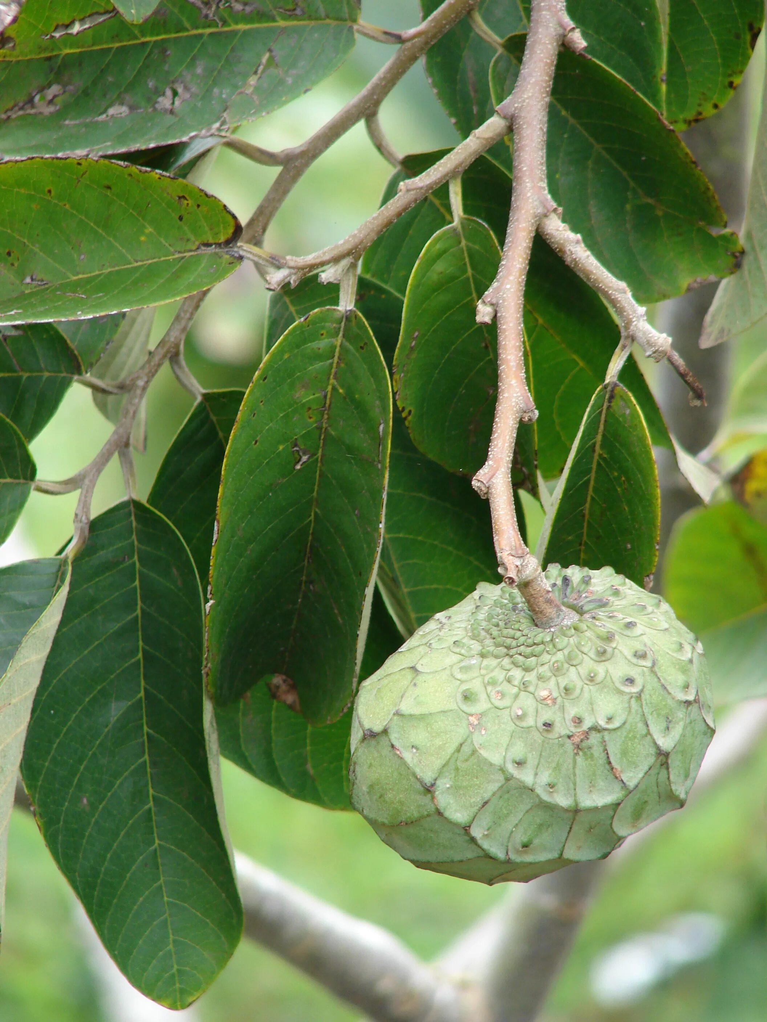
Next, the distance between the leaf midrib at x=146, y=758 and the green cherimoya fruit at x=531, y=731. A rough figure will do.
13 centimetres
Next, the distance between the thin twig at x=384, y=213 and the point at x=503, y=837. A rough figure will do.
16 centimetres
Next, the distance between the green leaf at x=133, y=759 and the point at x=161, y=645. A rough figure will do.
3 centimetres
